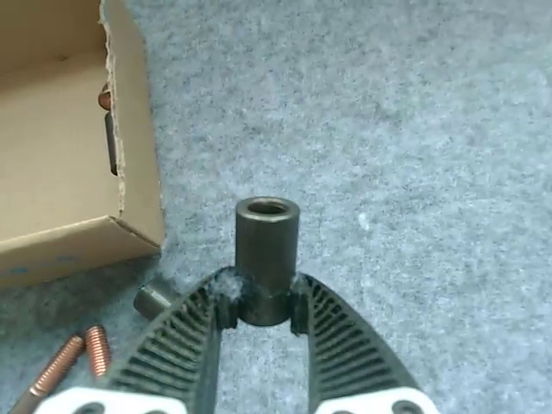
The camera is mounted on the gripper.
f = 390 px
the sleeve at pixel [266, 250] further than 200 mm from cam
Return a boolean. False
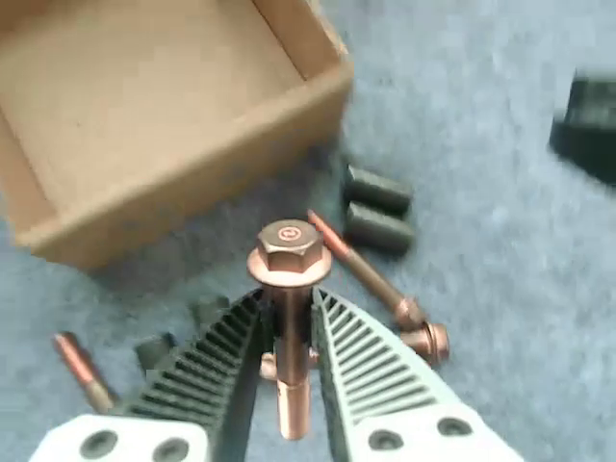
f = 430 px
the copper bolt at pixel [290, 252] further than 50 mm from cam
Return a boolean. True
